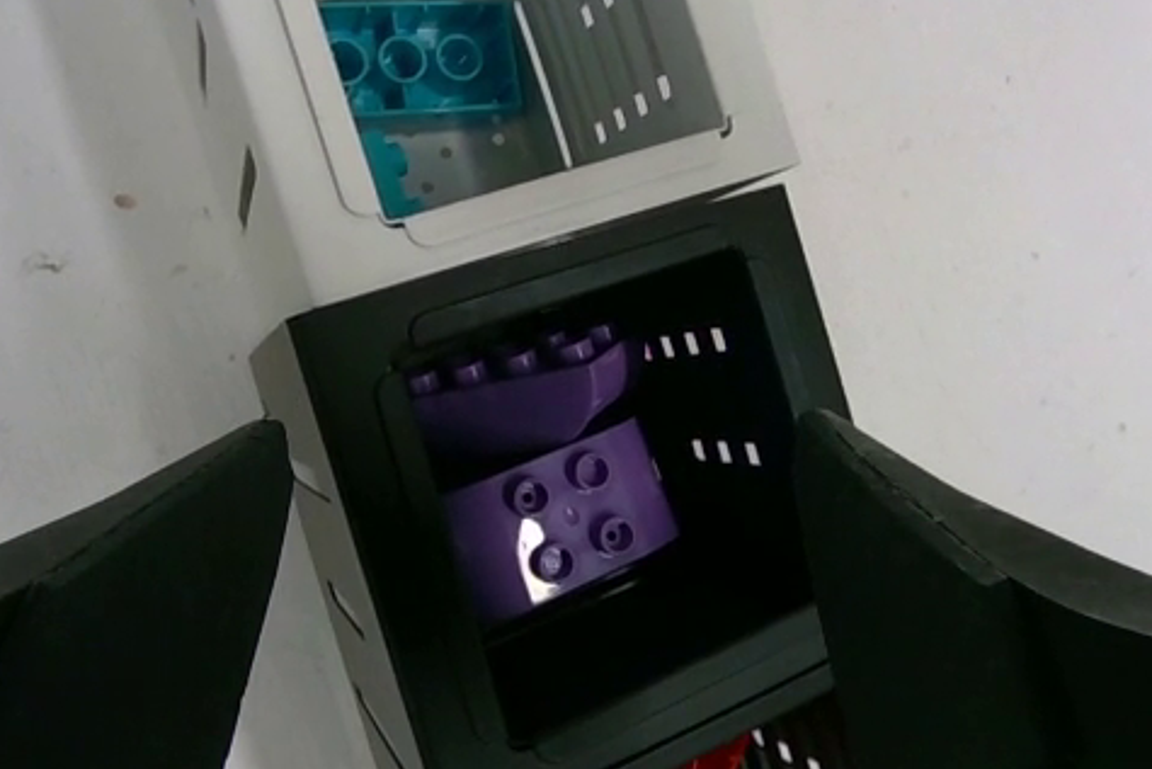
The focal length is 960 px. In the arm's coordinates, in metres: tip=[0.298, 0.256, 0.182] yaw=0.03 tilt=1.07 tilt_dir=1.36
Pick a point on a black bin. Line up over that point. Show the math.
Black bin: pixel (791, 357)
Going straight down, the gripper lands at: (359, 452)
Gap right in the image ≈ 0.066 m
Gap up in the image ≈ 0.017 m
Image right, in the arm's axes = (cos(yaw), sin(yaw)) = (cos(0.03), sin(0.03)) = (1.000, 0.030)
Image up, in the arm's axes = (-sin(yaw), cos(yaw)) = (-0.030, 1.000)
Move = gap right × image right + gap up × image up = 0.066 × (1.000, 0.030) + 0.017 × (-0.030, 1.000) = (0.065, 0.019) m
New position = tip + move = (0.298, 0.256) + (0.065, 0.019) = (0.363, 0.275) m
Length of the move = √(0.065² + 0.019²) = 0.068 m
Lined up to begin with (within 0.02 m)? 0.068 ≥ 0.02, so no
